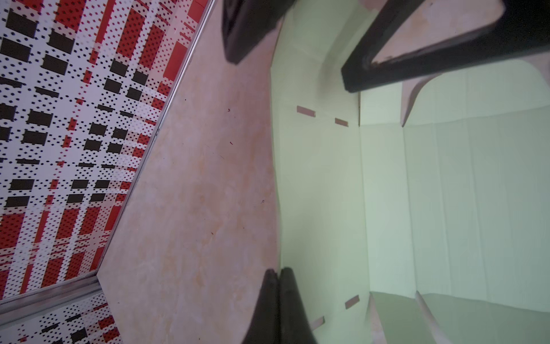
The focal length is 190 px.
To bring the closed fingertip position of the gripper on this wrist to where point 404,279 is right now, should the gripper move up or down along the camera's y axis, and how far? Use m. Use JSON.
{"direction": "down", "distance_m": 0.038}

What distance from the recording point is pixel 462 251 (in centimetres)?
14.9

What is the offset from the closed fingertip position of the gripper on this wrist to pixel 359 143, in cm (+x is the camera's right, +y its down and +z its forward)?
(7.8, -7.5, 9.3)

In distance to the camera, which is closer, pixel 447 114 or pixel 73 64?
pixel 447 114

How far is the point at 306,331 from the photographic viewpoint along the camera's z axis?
0.060m

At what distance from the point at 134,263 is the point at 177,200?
172mm

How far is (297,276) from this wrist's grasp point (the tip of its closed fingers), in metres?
0.040

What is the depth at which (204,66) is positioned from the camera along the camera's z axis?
32.6 centimetres

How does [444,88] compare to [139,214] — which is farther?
[139,214]

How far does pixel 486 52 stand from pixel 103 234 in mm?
650

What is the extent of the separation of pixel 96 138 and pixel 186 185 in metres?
0.199

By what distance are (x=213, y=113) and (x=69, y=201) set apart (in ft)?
1.104

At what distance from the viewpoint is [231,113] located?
0.291 meters

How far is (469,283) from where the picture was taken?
0.145 meters

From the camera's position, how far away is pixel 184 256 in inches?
12.50

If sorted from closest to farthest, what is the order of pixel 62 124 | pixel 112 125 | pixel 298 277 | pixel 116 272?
pixel 298 277, pixel 62 124, pixel 112 125, pixel 116 272

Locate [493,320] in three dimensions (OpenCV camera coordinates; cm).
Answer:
(14.9, 9.9, 13.5)

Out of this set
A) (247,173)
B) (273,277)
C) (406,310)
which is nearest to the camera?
(273,277)

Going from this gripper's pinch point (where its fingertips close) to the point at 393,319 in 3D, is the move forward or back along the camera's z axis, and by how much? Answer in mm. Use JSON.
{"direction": "forward", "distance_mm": 63}

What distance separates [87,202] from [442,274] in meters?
0.580

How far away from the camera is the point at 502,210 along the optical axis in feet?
0.454

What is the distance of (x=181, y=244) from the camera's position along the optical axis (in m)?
0.323

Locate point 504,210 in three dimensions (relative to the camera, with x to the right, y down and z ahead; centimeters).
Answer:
(16.1, 2.7, 13.8)

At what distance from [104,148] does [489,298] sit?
1.828ft

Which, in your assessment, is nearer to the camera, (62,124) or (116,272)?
(62,124)

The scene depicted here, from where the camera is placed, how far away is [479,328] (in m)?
0.137

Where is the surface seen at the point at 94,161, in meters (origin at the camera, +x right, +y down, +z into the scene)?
(-0.355, -0.015, 0.372)
